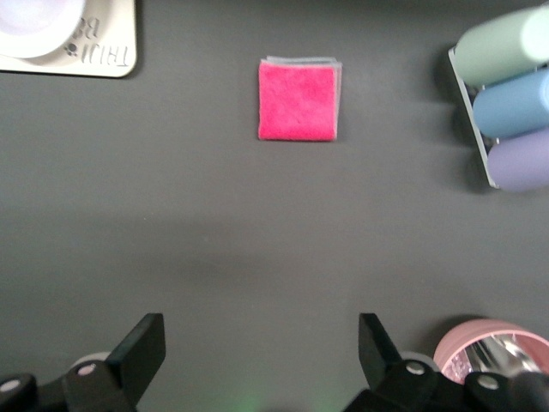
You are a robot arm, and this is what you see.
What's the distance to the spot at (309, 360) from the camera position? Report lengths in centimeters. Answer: Roughly 61.0 cm.
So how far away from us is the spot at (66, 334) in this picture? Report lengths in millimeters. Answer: Roughly 629 mm.
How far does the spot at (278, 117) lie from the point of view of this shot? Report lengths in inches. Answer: Roughly 19.9 in.
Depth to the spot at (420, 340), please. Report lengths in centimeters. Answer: Roughly 58.8 cm.
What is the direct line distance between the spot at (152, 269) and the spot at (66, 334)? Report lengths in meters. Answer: Roughly 0.226 m.
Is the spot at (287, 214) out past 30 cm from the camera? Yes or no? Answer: Yes.
